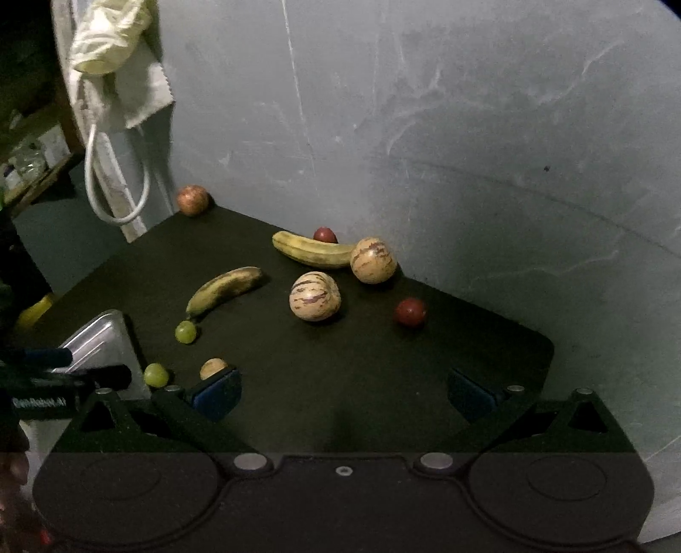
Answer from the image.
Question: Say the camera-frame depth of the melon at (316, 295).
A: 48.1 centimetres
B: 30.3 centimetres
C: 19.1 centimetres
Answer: B

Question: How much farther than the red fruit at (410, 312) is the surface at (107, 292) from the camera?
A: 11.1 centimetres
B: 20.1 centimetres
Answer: A

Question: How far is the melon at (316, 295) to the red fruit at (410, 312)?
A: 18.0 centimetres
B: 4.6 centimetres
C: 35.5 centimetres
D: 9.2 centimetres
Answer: D

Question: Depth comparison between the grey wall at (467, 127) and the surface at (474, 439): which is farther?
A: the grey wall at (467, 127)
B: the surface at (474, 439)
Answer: A

